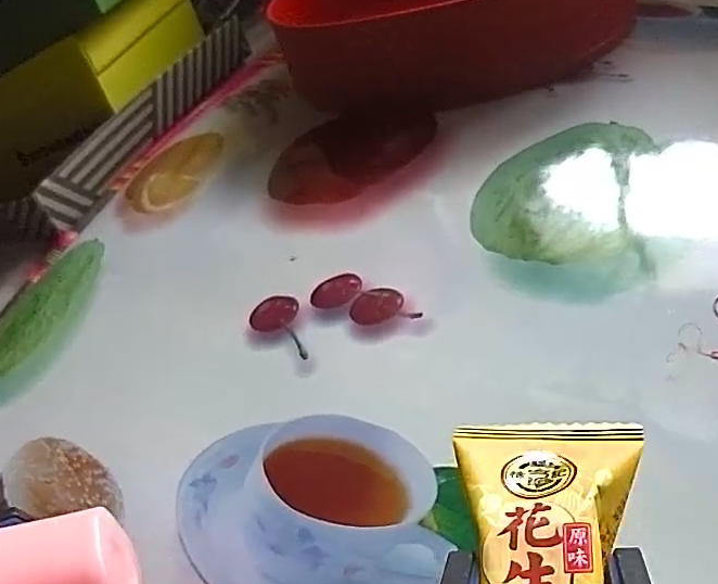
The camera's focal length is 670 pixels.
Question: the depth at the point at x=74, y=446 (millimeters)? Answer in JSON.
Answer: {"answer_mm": 242}

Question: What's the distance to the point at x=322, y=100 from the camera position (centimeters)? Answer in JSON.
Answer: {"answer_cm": 35.9}

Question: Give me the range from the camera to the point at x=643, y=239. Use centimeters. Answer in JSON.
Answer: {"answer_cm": 21.1}

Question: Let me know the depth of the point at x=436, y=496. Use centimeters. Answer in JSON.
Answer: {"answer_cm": 17.0}

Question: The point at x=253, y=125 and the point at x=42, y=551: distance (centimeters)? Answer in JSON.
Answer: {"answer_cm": 30.1}

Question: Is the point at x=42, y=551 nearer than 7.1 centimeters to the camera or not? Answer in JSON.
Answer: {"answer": false}

